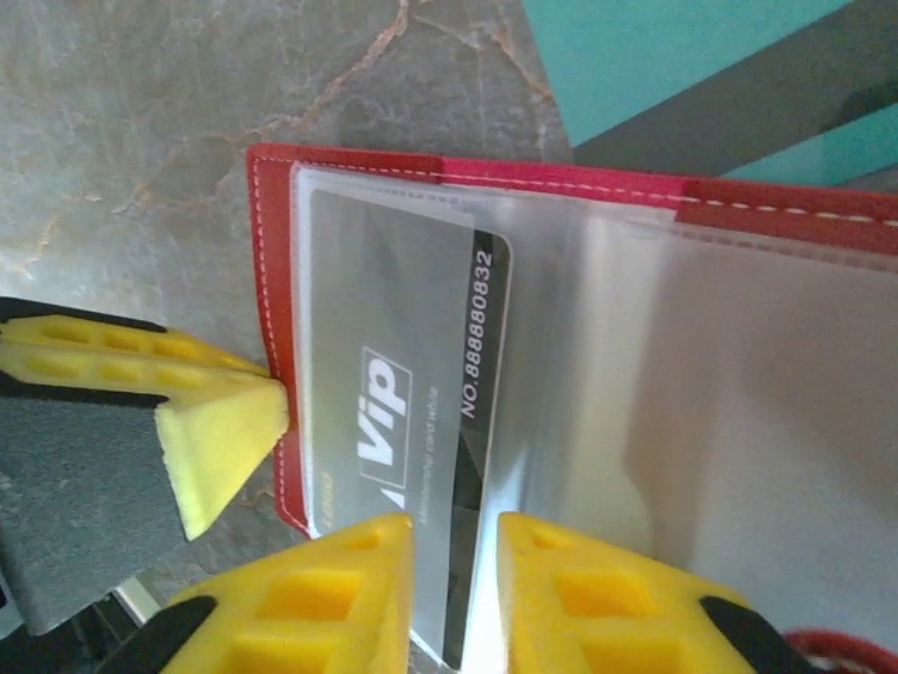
1. Is the grey VIP credit card at (400, 365) on the gripper's line, within 40 millimeters? (Y/N)
Y.
2. Please estimate the fingertips' distance from the holder at (786, 204). Answer in mm. Roughly is fine.
70 millimeters.
3. In the wrist view, how should the gripper be shifted to sit in line with the teal credit card at (660, 56)? Answer in mm. Roughly is fine.
Right by 28 millimeters / up by 74 millimeters.
4. How far forward must the end effector still travel before its fingertips draw even with the grey VIP credit card at (400, 365)? Answer in mm. Roughly is fine.
20 millimeters.
5. Tool tip moves 30 millimeters along its heading. Still short of the teal credit card at (660, 56) afterwards? (Y/N)
N.
